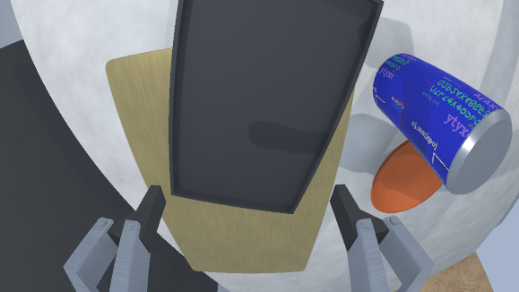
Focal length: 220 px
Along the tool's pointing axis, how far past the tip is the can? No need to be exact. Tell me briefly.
1cm.
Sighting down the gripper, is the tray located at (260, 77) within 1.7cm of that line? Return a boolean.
False
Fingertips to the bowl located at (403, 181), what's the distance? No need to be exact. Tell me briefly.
That's about 26cm.
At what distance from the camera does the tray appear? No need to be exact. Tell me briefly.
Approximately 18cm.
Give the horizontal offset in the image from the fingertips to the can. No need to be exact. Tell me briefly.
It's 11cm to the right.
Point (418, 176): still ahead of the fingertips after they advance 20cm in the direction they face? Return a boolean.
False
